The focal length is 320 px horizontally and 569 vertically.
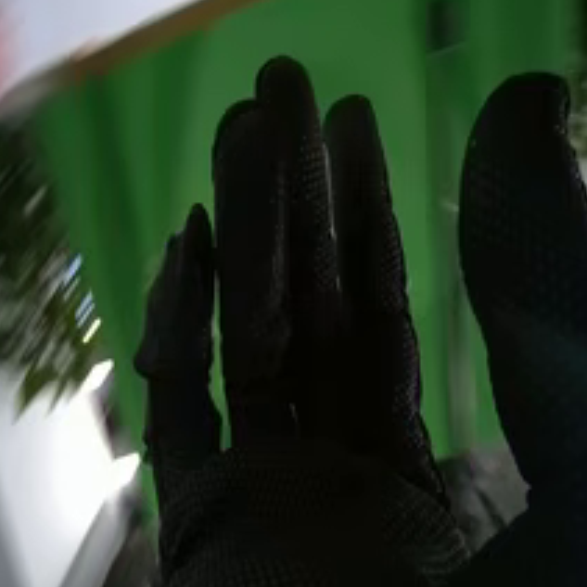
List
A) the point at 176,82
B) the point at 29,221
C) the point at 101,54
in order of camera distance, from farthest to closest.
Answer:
1. the point at 29,221
2. the point at 176,82
3. the point at 101,54

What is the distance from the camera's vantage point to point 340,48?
3.704 ft

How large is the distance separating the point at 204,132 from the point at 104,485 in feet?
9.446

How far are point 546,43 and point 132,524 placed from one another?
3926 millimetres

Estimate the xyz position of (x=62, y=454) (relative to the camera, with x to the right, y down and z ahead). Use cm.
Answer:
(-198.7, 78.0, 269.5)

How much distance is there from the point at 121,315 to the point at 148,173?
0.339 meters

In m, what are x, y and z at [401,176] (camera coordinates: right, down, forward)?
(0.421, -0.256, 1.214)

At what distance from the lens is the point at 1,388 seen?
2277 millimetres

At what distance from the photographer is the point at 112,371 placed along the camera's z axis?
126.8cm

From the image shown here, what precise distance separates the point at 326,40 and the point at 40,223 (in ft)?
7.137

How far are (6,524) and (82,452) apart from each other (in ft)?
2.210

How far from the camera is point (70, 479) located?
2.761 meters

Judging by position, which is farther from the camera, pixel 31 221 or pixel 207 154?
pixel 31 221

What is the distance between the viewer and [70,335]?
2.313 metres

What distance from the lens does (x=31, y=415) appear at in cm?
247.0

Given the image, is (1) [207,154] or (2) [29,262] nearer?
(1) [207,154]

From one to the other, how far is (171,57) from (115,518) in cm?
305.4

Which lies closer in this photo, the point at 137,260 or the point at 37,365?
the point at 137,260

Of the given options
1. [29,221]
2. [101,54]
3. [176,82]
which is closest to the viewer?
[101,54]

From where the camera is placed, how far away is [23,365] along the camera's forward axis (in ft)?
7.498

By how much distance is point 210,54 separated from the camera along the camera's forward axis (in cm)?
110.8

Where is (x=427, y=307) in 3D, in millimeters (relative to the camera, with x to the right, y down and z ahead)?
(551, 32, 1292)

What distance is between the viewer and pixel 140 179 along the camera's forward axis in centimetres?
117.6
